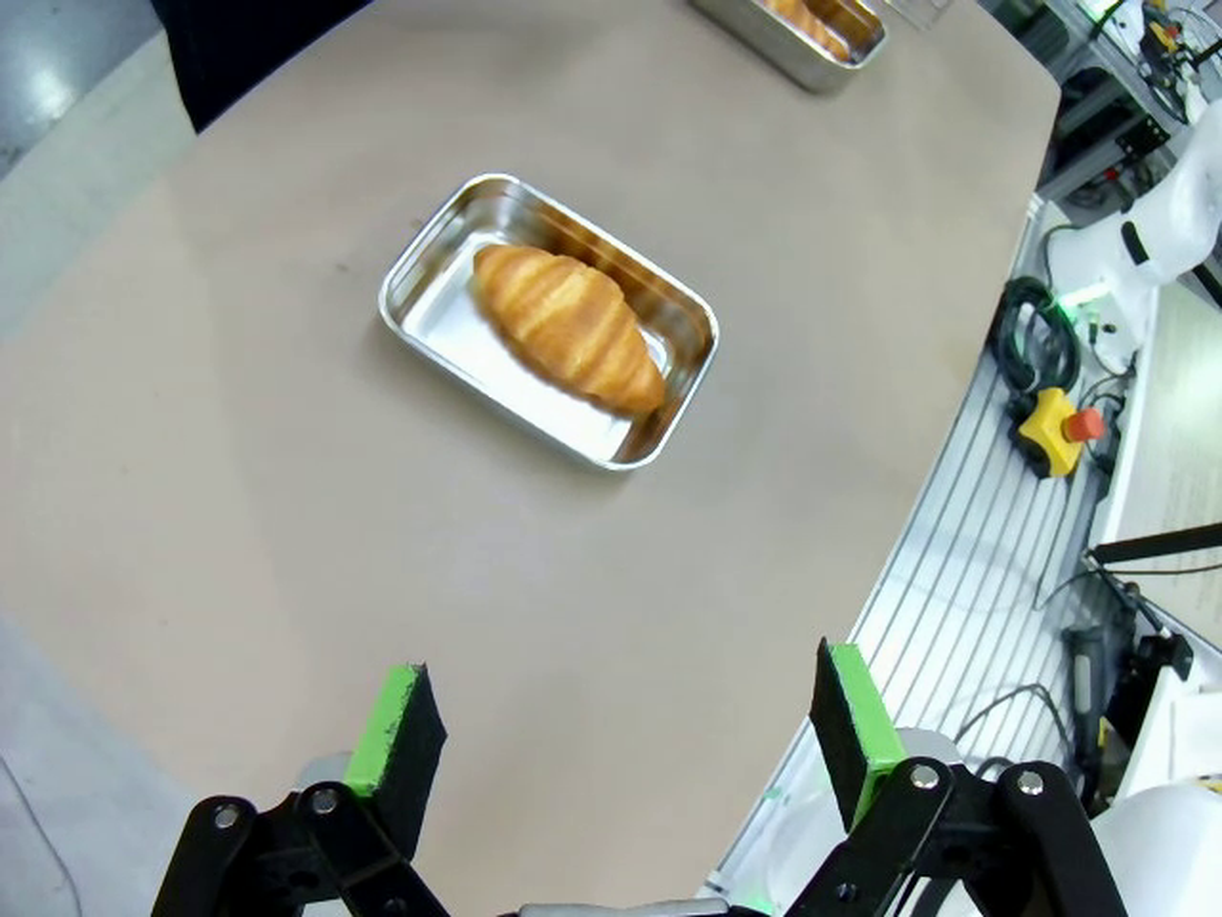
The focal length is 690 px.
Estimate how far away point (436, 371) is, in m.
0.419
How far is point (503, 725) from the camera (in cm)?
39.7
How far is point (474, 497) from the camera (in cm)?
41.4
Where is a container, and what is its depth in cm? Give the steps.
Location: (455, 321)
Opposite edges: (416, 235), (685, 406)
Apparent size = √((685 - 416)² + (406 - 235)²) = 319 px
Physical size ≈ 20.3 cm
Distance = focal length · physical size / apparent size = 690 · 20.3 / 319 = 43.9 cm
